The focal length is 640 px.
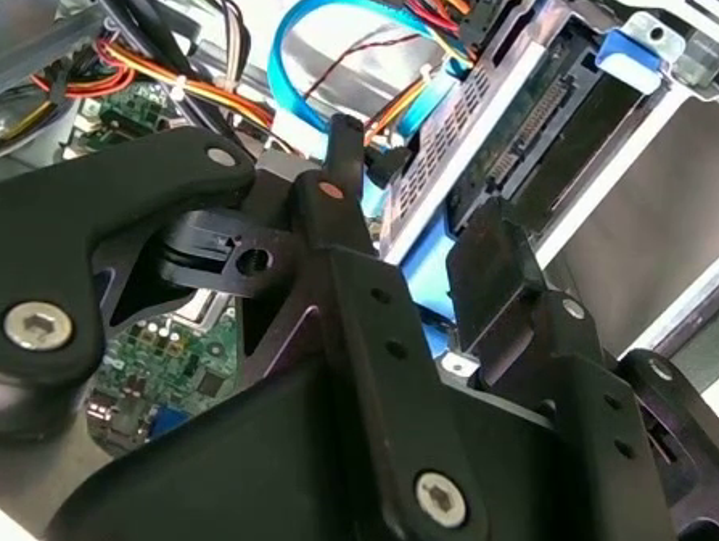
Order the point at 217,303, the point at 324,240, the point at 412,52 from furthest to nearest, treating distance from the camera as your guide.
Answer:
the point at 217,303
the point at 412,52
the point at 324,240

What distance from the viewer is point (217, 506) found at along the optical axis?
6.3 centimetres

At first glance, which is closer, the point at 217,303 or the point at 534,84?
the point at 534,84

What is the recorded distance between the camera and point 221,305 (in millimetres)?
385

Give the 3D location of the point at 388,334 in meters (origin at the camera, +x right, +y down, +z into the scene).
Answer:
(0.004, 0.008, 0.085)

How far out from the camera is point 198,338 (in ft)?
1.342

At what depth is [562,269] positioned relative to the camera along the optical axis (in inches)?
12.23

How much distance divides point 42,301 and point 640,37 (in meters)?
0.151

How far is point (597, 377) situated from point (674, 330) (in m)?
0.112

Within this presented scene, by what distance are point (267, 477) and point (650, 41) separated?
14.6 cm

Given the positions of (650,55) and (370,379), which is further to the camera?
(650,55)

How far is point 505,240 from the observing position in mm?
140

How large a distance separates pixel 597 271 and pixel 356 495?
9.37 inches

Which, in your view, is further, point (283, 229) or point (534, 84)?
point (534, 84)

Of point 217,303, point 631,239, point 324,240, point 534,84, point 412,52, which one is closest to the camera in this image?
point 324,240

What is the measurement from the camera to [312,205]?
0.367 ft

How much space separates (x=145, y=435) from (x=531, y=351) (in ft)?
1.267

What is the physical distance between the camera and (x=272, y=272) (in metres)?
0.114

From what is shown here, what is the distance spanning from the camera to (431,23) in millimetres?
200

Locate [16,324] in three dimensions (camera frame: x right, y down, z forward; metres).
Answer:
(-0.035, 0.005, 0.066)

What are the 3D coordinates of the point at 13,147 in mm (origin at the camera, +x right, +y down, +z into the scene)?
(-181, -64, 330)

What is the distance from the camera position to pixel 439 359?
22.0cm

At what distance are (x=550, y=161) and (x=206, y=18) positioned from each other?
202 mm
